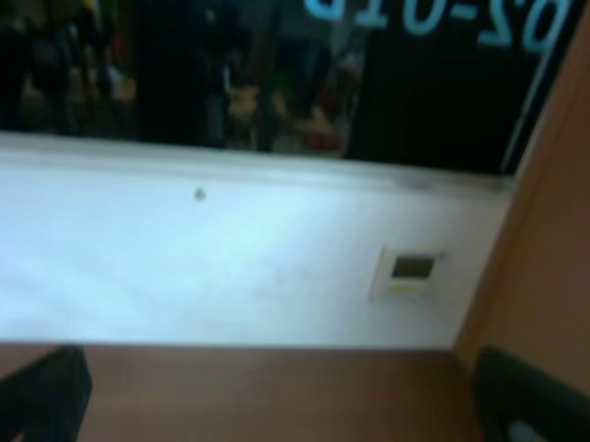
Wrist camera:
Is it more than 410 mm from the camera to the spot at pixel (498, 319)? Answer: yes
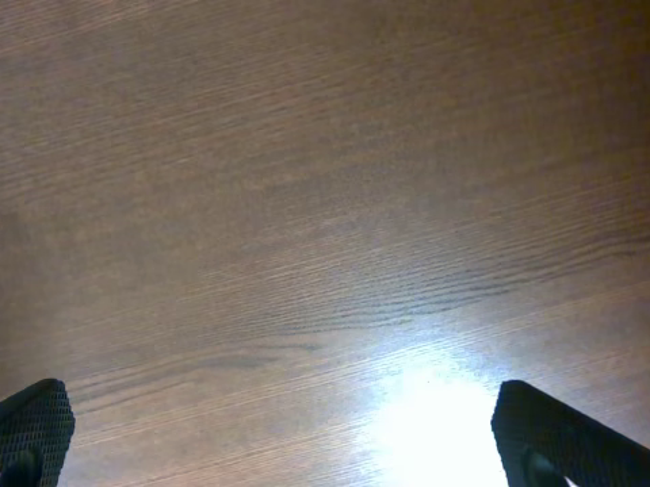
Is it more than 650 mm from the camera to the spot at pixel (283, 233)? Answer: no
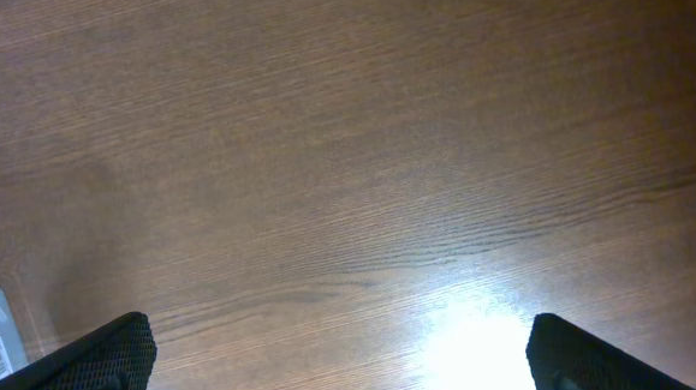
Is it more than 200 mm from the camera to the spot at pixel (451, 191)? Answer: yes
